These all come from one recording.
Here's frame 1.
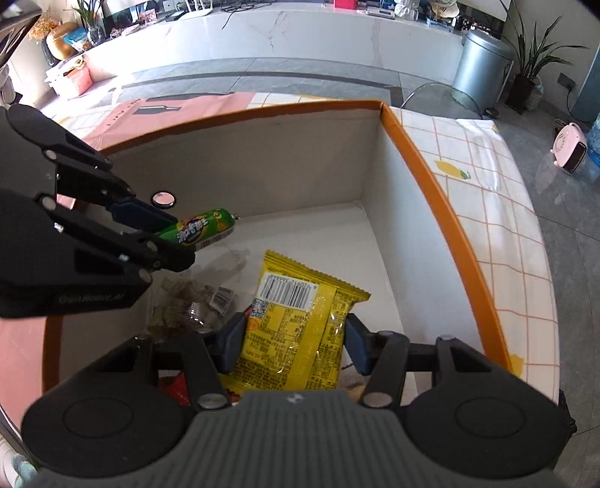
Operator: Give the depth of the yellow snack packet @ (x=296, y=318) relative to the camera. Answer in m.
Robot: The photo places the yellow snack packet @ (x=296, y=318) at a depth of 0.131 metres.
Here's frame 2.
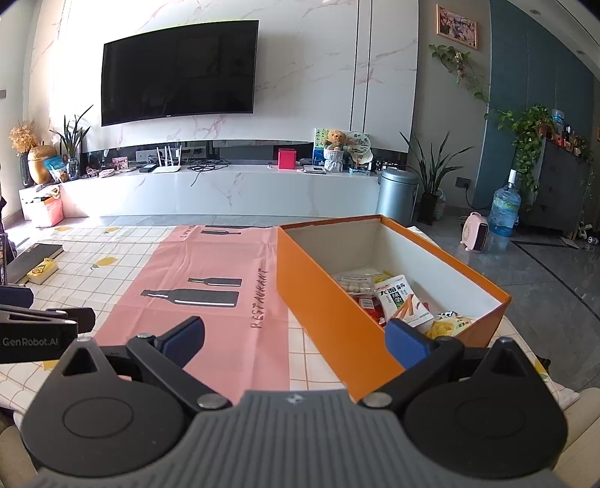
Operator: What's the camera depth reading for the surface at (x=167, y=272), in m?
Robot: Seen from the camera, the surface at (x=167, y=272) lies at a depth of 0.511 metres.
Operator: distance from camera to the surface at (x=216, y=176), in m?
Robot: The range from the camera to the surface at (x=216, y=176) is 1.788 metres.
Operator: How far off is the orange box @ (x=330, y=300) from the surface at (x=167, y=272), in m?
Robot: Going straight from the surface at (x=167, y=272) to the orange box @ (x=330, y=300) covers 0.350 metres.
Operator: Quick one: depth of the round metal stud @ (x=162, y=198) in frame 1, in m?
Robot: The camera is separated from the round metal stud @ (x=162, y=198) in frame 1 by 0.218 metres.
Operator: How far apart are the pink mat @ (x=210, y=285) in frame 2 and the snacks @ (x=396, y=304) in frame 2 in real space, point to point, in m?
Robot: The pink mat @ (x=210, y=285) in frame 2 and the snacks @ (x=396, y=304) in frame 2 sit about 0.317 metres from each other.
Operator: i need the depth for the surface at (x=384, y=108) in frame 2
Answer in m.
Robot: The distance between the lens and the surface at (x=384, y=108) in frame 2 is 1.852 metres.
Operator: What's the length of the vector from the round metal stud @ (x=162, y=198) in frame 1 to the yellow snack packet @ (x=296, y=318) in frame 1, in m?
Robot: From the round metal stud @ (x=162, y=198) in frame 1 to the yellow snack packet @ (x=296, y=318) in frame 1 it is 0.163 metres.
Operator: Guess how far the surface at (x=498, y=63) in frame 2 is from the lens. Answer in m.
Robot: The distance between the lens and the surface at (x=498, y=63) in frame 2 is 1.584 metres.
